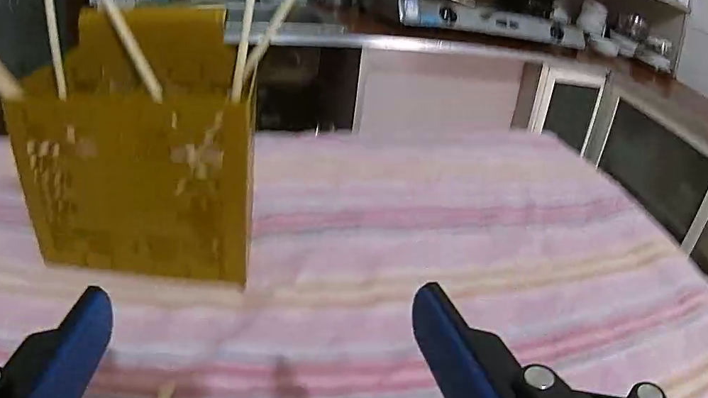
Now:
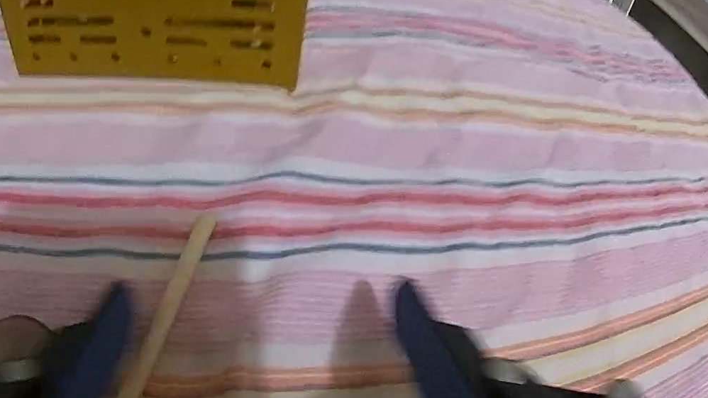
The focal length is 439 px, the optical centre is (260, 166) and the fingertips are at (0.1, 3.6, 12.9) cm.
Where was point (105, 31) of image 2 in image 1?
[105, 244]
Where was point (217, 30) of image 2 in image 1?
[184, 249]
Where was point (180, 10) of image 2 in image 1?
[157, 234]
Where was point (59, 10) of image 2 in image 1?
[73, 226]
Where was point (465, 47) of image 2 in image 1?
[390, 233]
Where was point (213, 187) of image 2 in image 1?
[176, 363]
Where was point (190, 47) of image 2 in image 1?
[166, 259]
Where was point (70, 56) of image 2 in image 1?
[82, 258]
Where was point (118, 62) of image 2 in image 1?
[116, 265]
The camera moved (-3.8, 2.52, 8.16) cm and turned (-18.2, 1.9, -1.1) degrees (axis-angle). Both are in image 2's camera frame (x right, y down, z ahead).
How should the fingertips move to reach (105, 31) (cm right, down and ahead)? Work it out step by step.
In image 1: (105, 244)
Lens distortion: too large to triangulate
Depth by eye ≈ 19.1 cm
Right of the camera ≈ -7.3 cm
Down from the camera ≈ -6.4 cm
Offset = (right, down, depth) - fingertips = (-7.3, -6.4, 19.1) - (0.1, 3.6, 12.9) = (-7.4, -10.0, 6.2) cm
If I closed now, would that point be between the fingertips? no
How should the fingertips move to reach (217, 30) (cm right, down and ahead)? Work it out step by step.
In image 1: (184, 249)
Lens distortion: too large to triangulate
Depth by eye ≈ 19.0 cm
Right of the camera ≈ -1.9 cm
Down from the camera ≈ -6.1 cm
Offset = (right, down, depth) - fingertips = (-1.9, -6.1, 19.0) - (0.1, 3.6, 12.9) = (-2.0, -9.7, 6.1) cm
If I closed now, would that point be between the fingertips? no
